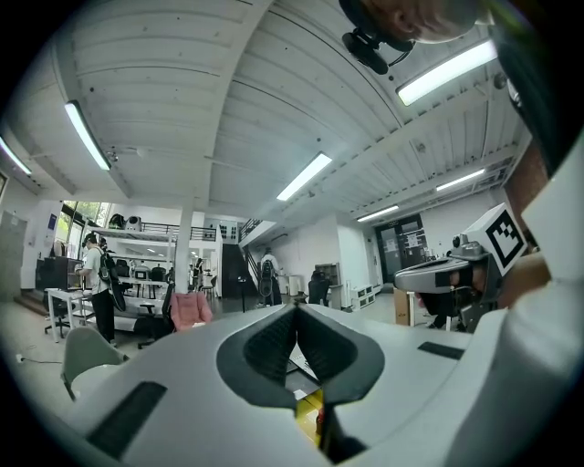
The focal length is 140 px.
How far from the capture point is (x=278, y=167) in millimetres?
2178

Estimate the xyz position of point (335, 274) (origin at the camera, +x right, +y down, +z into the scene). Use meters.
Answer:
(1.128, 1.104, 3.727)

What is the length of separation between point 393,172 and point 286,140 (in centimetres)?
220.8

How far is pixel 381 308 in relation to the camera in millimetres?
2974

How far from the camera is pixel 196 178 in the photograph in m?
2.15

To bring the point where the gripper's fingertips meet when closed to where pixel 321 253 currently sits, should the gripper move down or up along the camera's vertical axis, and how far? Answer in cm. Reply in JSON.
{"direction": "down", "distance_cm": 51.1}

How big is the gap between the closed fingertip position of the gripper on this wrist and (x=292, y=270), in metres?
5.21

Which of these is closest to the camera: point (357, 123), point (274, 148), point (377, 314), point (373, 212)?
point (357, 123)

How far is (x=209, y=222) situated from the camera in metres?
7.32

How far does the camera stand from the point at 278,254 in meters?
5.88

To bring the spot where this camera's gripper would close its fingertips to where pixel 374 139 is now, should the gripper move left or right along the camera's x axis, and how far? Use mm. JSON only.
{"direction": "right", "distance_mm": 1142}

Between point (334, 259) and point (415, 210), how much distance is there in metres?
3.26

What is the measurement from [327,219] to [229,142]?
3284 millimetres

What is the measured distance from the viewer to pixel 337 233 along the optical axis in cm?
384.5

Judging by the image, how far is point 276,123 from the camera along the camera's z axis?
1.40 meters

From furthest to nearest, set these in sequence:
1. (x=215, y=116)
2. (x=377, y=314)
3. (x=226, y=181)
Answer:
(x=377, y=314), (x=226, y=181), (x=215, y=116)

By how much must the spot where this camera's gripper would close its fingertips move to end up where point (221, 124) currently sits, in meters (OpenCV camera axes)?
(-0.903, -1.395, 1.179)

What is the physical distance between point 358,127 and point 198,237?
856.6cm

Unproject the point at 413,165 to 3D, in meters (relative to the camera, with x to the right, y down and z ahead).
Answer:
(2.313, -1.360, 2.035)

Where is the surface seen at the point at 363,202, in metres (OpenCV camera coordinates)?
(1.913, -0.925, 3.583)

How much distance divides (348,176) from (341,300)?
10.240 ft

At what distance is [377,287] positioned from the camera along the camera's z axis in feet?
14.31

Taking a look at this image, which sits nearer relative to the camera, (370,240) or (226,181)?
(226,181)

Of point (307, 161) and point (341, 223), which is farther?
point (341, 223)

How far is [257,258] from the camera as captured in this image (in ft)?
19.31

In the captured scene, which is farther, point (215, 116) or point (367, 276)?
point (367, 276)

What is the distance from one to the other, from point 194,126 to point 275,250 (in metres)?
5.29
